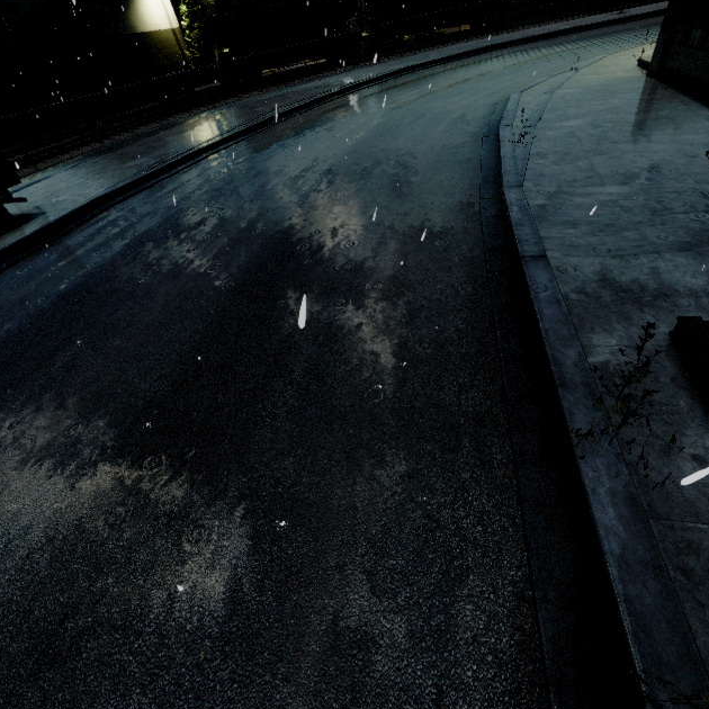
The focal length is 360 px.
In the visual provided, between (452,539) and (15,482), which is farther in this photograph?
(15,482)

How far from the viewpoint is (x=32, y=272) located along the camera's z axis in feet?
26.4

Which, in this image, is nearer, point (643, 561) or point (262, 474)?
point (643, 561)

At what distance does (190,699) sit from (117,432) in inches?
109

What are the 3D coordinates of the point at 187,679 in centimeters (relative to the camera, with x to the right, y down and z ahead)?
(-110, 214, 239)

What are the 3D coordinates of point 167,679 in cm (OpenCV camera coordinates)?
(-124, 216, 241)

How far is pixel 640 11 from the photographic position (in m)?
23.6

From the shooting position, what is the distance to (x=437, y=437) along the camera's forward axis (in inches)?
134

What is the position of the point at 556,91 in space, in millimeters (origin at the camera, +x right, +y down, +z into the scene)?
(6400, -8320, 11327)

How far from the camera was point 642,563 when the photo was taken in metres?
2.20

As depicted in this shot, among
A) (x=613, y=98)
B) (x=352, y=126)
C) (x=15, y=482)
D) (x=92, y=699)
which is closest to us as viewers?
(x=92, y=699)

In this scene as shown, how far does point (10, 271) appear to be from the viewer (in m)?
8.30

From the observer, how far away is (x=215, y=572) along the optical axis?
2.85 m

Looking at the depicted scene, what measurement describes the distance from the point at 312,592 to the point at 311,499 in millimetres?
706

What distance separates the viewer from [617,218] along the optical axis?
5.22 meters

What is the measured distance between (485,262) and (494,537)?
3961 millimetres

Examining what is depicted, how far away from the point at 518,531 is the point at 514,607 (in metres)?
0.50

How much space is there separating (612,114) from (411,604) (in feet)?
37.9

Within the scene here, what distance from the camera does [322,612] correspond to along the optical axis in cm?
253

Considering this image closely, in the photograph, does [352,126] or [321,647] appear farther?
[352,126]

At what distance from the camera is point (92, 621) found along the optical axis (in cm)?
273

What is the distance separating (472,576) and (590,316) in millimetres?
2918

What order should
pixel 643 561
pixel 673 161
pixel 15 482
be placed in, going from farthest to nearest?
pixel 673 161 > pixel 15 482 > pixel 643 561
